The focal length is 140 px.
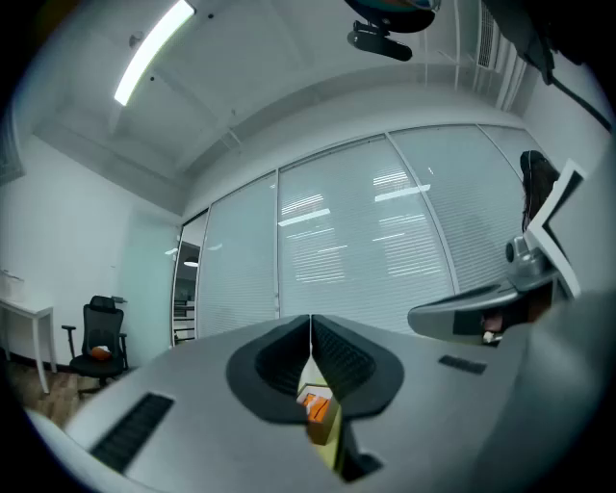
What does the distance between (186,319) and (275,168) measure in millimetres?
2118

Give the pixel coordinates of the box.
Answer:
(318, 408)

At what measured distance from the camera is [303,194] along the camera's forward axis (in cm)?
109.8

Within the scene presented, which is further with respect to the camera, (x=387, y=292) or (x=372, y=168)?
(x=372, y=168)

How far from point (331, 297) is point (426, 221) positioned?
2.415 feet

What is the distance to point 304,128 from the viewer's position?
1356 millimetres

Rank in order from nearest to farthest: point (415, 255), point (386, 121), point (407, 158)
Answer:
point (415, 255) < point (407, 158) < point (386, 121)

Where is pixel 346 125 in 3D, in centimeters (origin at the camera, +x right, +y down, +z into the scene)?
(35.7, -116.7, 116.0)

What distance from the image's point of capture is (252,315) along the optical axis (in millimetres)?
938

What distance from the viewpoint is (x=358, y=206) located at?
3.003ft

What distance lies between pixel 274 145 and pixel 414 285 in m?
1.818

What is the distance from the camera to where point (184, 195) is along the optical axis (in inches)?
74.43

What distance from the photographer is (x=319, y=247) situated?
93.0cm

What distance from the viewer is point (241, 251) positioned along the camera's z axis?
114.4 cm

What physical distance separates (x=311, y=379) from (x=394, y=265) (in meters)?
0.762

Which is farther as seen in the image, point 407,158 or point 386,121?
point 386,121

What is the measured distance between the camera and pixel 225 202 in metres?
1.443

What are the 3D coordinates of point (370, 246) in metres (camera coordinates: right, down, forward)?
(0.359, 0.013, 0.821)
